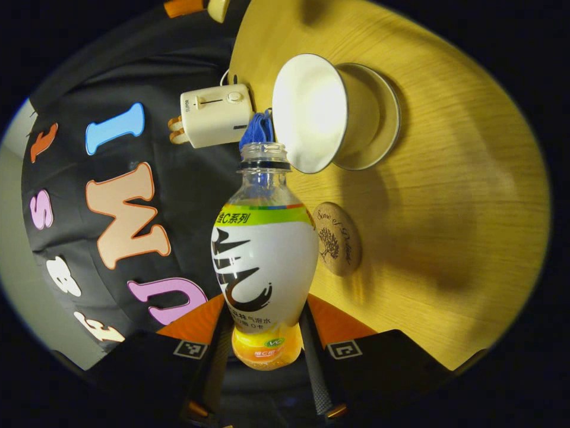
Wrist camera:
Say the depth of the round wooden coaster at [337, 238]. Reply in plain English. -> About 19.0 cm from the camera.
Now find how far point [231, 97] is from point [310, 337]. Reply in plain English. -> Around 42.6 cm, point to point.
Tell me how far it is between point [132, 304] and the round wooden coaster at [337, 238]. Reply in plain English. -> I'd say 83.0 cm.
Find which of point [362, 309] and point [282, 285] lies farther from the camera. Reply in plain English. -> I'd go with point [362, 309].
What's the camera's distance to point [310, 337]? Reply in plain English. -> I'd say 7.7 cm.
